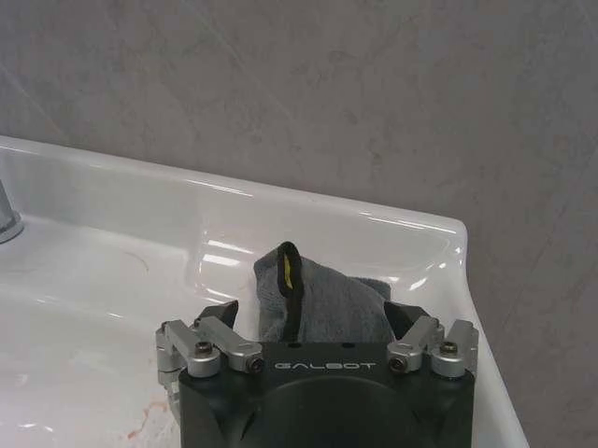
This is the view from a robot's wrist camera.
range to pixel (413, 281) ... 28 cm.
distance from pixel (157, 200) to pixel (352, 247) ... 17 cm.
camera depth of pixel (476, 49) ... 26 cm.
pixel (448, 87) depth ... 27 cm.
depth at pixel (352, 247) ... 30 cm.
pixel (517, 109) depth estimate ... 27 cm.
